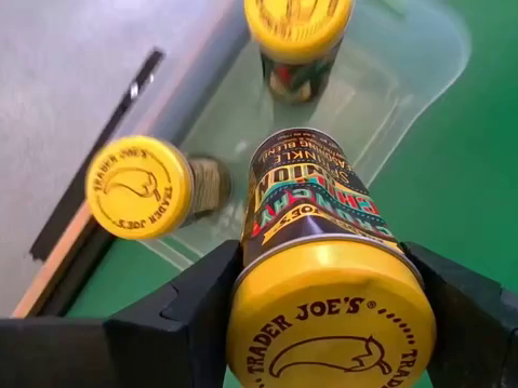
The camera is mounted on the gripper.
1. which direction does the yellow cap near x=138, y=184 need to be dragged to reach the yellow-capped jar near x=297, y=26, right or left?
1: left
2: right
2
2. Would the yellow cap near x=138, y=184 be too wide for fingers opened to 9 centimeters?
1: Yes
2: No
2
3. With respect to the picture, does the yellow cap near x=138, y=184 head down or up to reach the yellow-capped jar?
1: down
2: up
2
